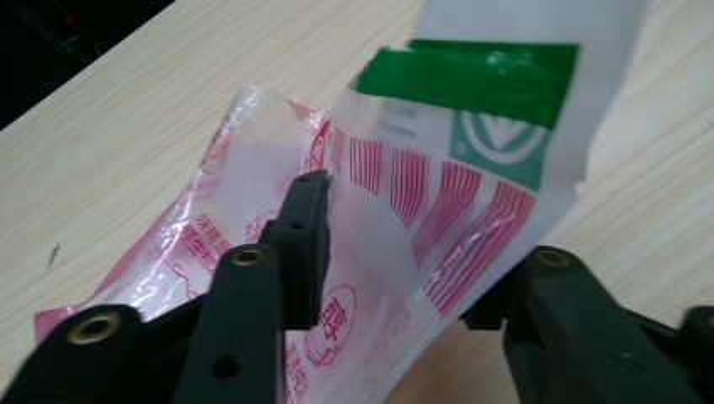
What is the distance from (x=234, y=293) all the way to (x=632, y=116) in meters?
0.151

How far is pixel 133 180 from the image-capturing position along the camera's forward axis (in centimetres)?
23.4

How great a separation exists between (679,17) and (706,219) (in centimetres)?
9.0

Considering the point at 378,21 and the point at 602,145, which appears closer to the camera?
the point at 602,145

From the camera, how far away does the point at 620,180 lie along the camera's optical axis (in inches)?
4.97

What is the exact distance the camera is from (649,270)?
11.1 centimetres

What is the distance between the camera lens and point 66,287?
0.689 feet

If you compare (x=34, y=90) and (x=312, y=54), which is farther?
(x=34, y=90)

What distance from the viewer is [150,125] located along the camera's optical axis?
0.846 ft

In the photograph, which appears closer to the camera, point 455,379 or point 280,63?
point 455,379

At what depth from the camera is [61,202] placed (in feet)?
0.833

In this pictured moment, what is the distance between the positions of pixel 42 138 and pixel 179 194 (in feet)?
0.677

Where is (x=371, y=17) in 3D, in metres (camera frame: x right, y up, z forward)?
(0.009, 0.112, 0.221)

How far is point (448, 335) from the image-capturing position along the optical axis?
0.124 m

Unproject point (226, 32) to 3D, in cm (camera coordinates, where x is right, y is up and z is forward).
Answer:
(-10.0, 13.1, 28.0)

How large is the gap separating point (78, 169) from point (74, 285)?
4.07 inches

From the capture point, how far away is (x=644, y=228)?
117 millimetres

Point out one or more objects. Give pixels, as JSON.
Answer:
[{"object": "packet", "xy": [403, 202]}]
